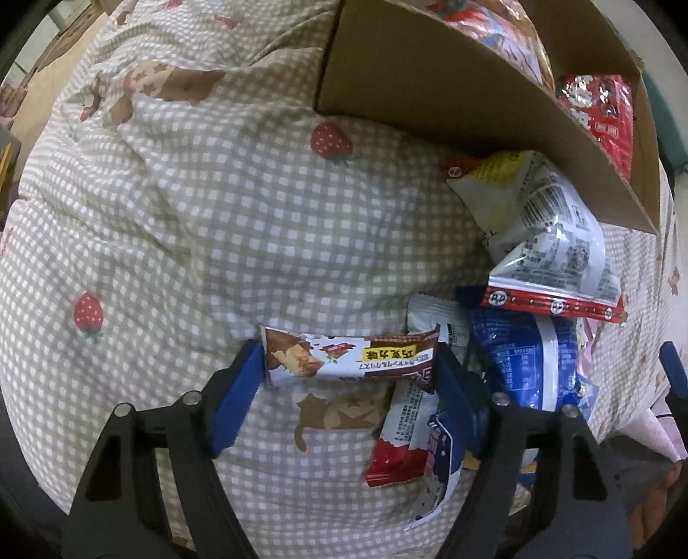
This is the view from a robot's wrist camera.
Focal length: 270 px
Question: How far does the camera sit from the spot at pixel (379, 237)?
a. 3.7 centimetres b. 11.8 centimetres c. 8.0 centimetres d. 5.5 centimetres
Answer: b. 11.8 centimetres

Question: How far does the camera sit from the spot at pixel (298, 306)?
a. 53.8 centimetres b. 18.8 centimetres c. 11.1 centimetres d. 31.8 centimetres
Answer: c. 11.1 centimetres

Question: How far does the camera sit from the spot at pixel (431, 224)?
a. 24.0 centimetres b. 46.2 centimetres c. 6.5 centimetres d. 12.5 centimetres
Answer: d. 12.5 centimetres

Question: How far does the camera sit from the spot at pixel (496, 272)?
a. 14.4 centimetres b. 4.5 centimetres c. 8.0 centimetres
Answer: c. 8.0 centimetres

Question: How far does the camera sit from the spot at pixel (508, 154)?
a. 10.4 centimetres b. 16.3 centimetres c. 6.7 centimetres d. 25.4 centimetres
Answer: a. 10.4 centimetres

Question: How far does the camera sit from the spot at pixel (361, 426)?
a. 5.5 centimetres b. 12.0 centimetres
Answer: b. 12.0 centimetres

